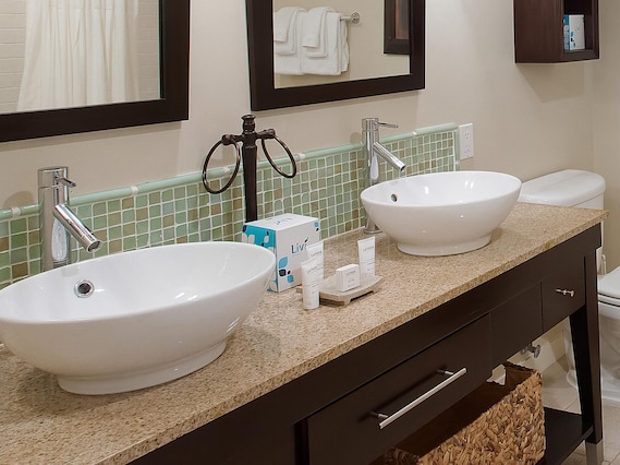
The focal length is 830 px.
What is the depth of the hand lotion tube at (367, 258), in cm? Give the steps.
Edge pixels: (366, 237), (366, 275)
Real size ≈ 7.9 cm
Size in pixels = 275 − 237 = 38 px
Depth = focal length × real size / size in pixels = 830 × 7.9 / 38 = 172.6 cm
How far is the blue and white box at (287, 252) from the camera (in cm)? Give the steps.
Edge pixels: (241, 238), (321, 238)
Real size ≈ 16.7 cm
Size in pixels = 321 − 241 = 80 px
Depth = focal length × real size / size in pixels = 830 × 16.7 / 80 = 173.3 cm
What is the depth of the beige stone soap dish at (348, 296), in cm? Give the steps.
Edge pixels: (319, 287), (379, 287)
Real size ≈ 11.8 cm
Size in pixels = 379 − 319 = 60 px
Depth = focal length × real size / size in pixels = 830 × 11.8 / 60 = 163.2 cm
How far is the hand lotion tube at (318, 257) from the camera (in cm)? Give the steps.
Edge pixels: (320, 240), (320, 279)
Real size ≈ 8.0 cm
Size in pixels = 279 − 240 = 39 px
Depth = focal length × real size / size in pixels = 830 × 8.0 / 39 = 170.3 cm
